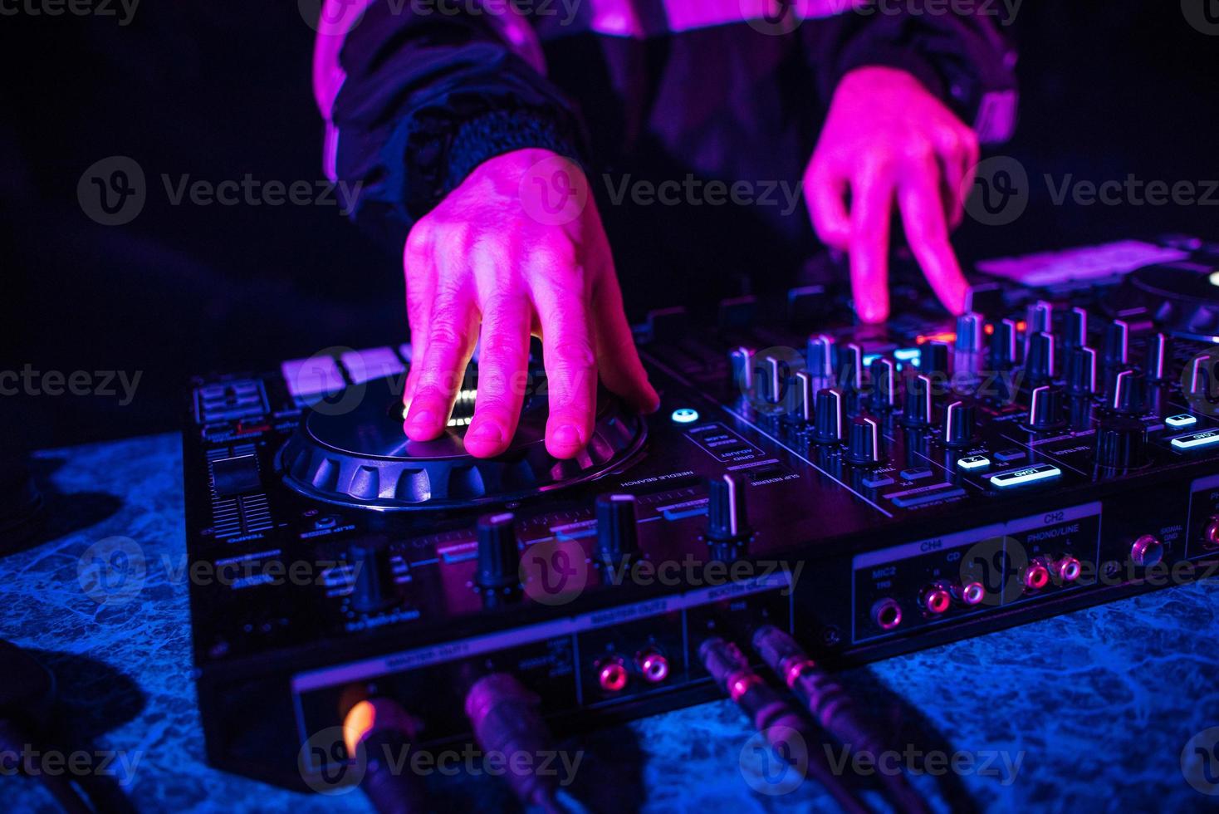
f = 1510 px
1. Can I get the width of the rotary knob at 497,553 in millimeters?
15 mm
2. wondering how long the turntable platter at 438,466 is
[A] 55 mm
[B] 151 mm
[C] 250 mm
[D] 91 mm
B
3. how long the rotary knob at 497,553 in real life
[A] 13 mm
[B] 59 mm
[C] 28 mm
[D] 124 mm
C
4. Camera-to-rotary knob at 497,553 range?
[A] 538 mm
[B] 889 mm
A
